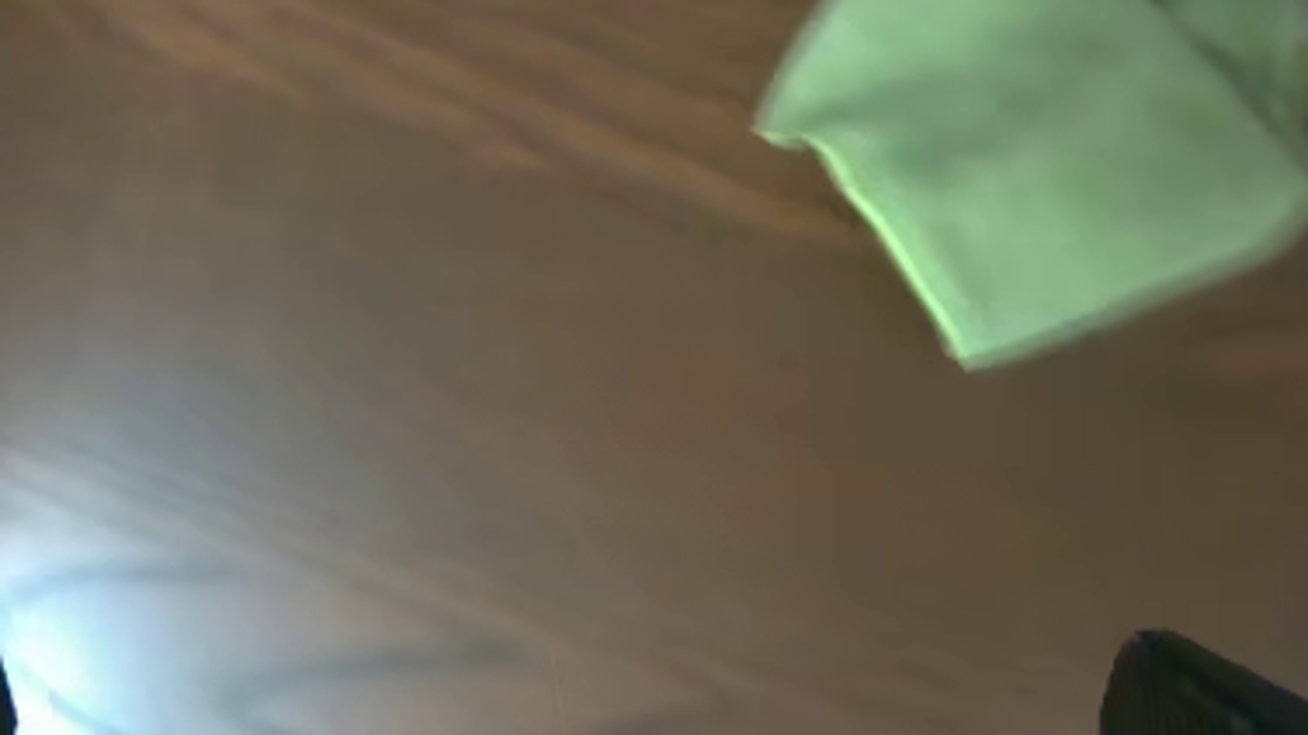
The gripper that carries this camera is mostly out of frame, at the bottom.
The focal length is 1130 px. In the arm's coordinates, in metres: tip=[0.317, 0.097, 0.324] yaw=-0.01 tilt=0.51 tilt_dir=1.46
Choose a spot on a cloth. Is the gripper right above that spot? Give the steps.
Cloth: at (1042, 88)
Where the gripper would land: (495, 466)
Gap right in the picture ~ 0.197 m
Gap up in the picture ~ 0.139 m
Picture right, in the arm's axes = (cos(yaw), sin(yaw)) = (cos(-0.01), sin(-0.01)) = (1.000, -0.010)
Picture up, in the arm's axes = (-sin(yaw), cos(yaw)) = (0.010, 1.000)
Move = gap right * picture right + gap up * picture up = 0.197 * (1.000, -0.010) + 0.139 * (0.010, 1.000) = (0.198, 0.137) m
New position = tip + move = (0.317, 0.097) + (0.198, 0.137) = (0.515, 0.234) m
Distance to move = sqrt(0.198**2 + 0.137**2) = 0.241 m
Lined up (within 0.02 m)? 0.241 >= 0.02, so no
